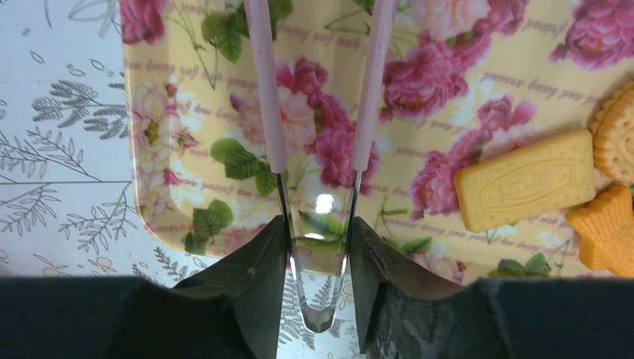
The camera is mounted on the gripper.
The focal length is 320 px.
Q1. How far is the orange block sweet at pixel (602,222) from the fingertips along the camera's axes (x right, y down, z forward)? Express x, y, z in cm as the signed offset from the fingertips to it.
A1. (12.9, 0.0, -0.4)

